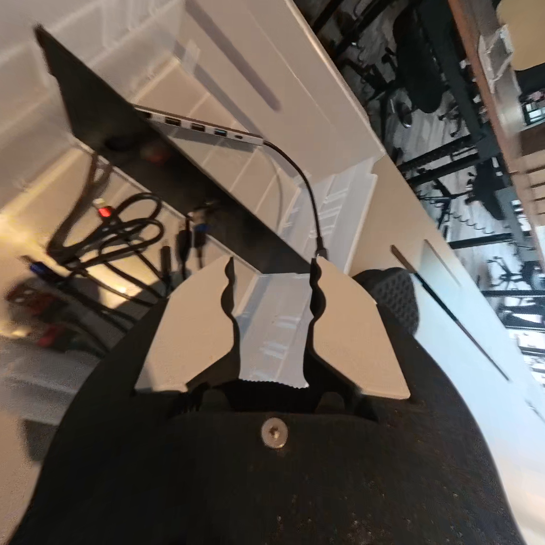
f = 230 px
How far away from the viewer does the bin seen at [330, 88] sit? Roughly is fine.

The picture puts the bin seen at [330, 88] at a depth of 20 centimeters.

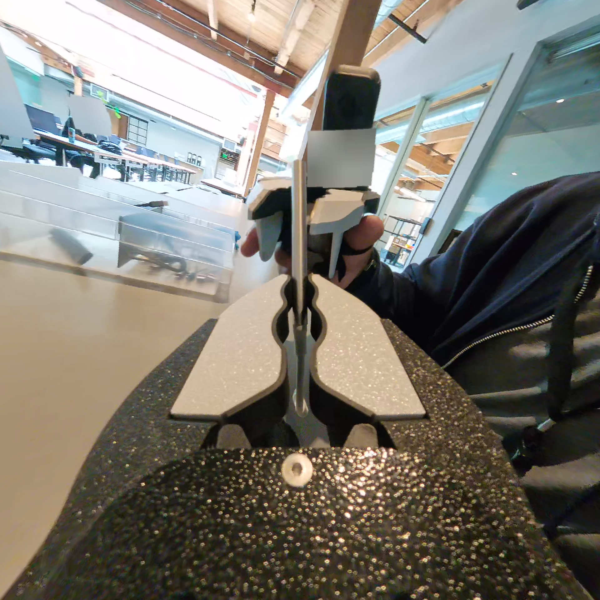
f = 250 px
How far away from the viewer does the grey cylinder seen at [69, 250] sit? Roughly is fine.

The picture puts the grey cylinder seen at [69, 250] at a depth of 32 centimeters.

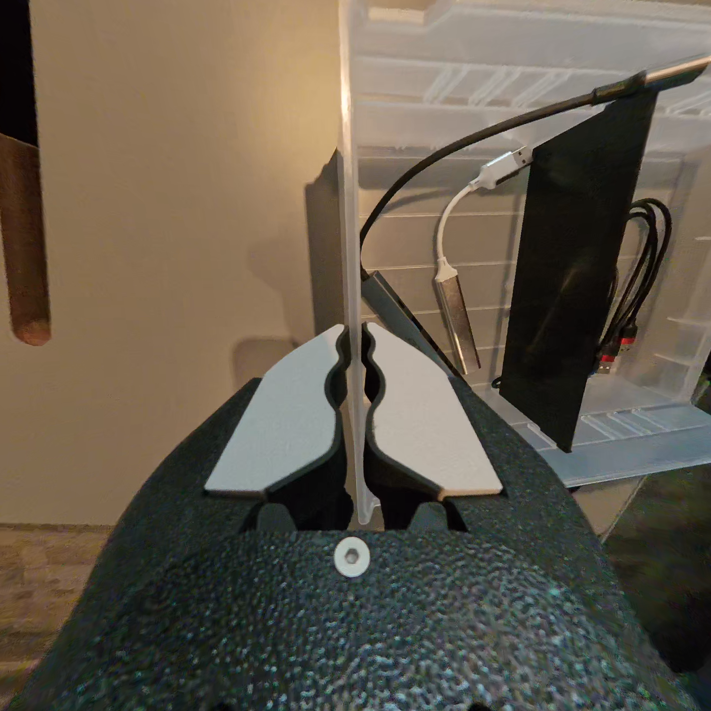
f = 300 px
How far away from the viewer does the grey hub seen at [388, 304] sit? Roughly is fine.

The picture puts the grey hub seen at [388, 304] at a depth of 21 centimeters.

